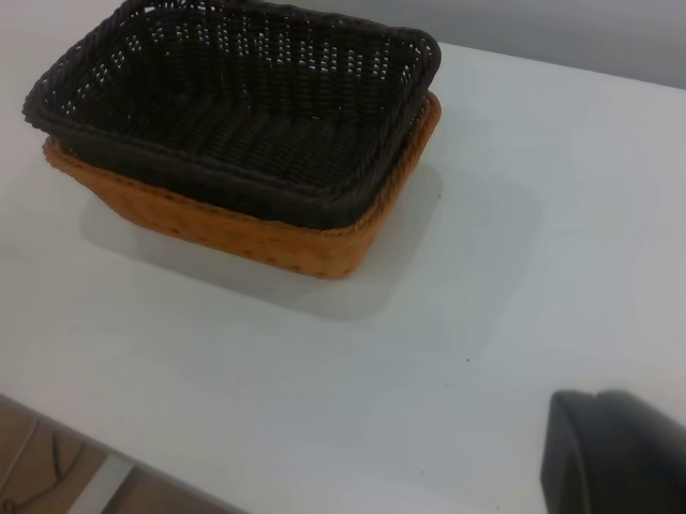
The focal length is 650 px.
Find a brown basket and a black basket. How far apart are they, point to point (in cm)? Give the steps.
Brown basket: pixel (325, 254), depth ≈ 48.5 cm
Black basket: pixel (268, 111), depth ≈ 65.4 cm
Gap across the image ≈ 15.7 cm
Depth gap = 65.4 - 48.5 = 16.9 cm
Distance = sqrt(gap across the image^2 + depth gap^2) = sqrt(15.7^2 + 16.9^2) = 23.1 cm
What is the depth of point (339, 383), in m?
0.478
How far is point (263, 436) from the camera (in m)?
0.454
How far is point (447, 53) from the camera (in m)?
0.756
